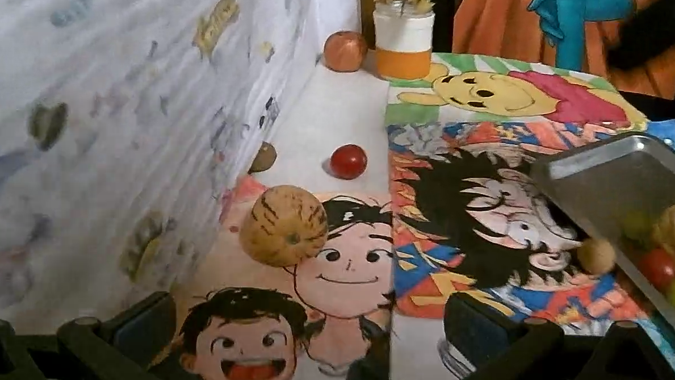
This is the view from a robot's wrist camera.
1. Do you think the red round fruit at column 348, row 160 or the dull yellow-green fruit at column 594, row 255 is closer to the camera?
the dull yellow-green fruit
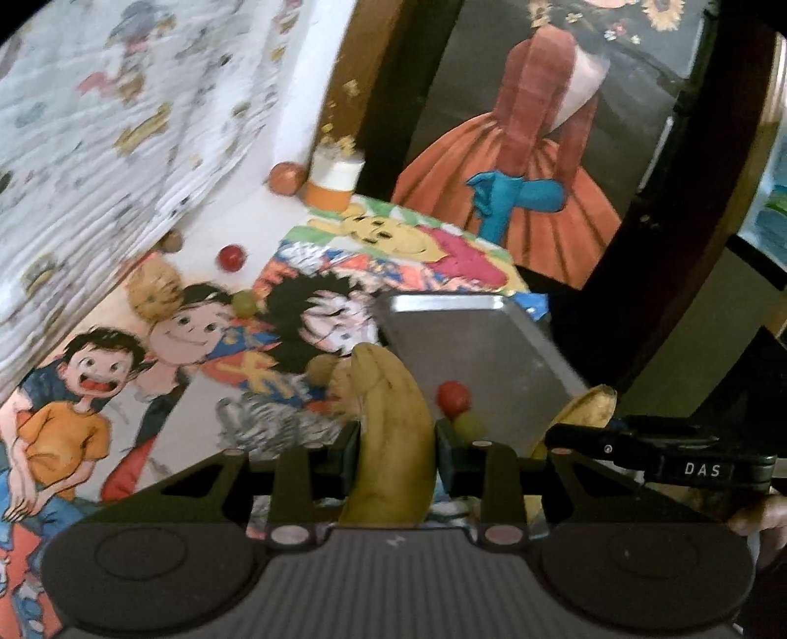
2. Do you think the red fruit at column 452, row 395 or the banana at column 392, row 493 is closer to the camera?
the banana
